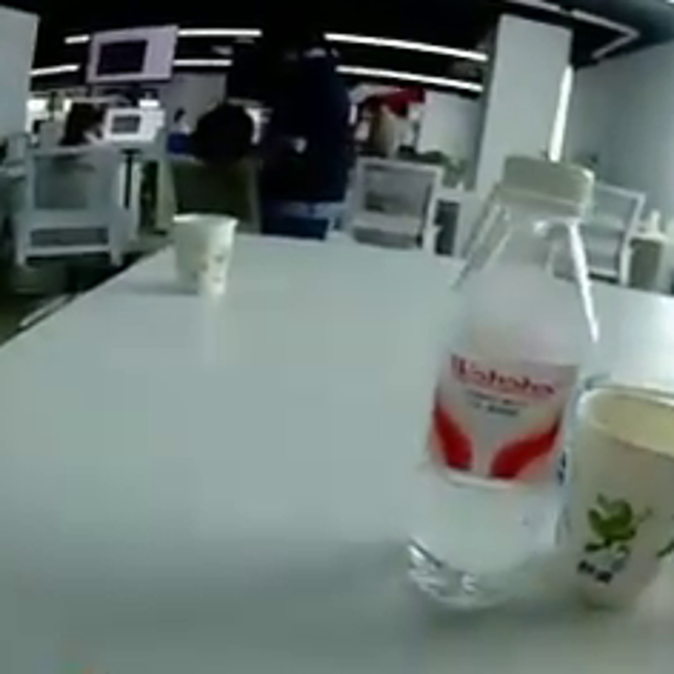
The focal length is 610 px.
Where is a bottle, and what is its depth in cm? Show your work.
Position in the image: (521, 338)
Endpoints: (438, 369), (572, 397)
Span in the image = √((572 − 438)² + (397 − 369)²) = 137 px
Actual span ≈ 4.8 cm
Distance from the camera = focal length × actual span ÷ span in the image = 610 × 4.8 ÷ 137 = 21.4 cm
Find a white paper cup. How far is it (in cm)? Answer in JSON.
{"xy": [629, 495], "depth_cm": 22.4}
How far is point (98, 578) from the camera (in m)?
0.23
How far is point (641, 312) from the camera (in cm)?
88.8
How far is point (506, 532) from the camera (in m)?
0.23
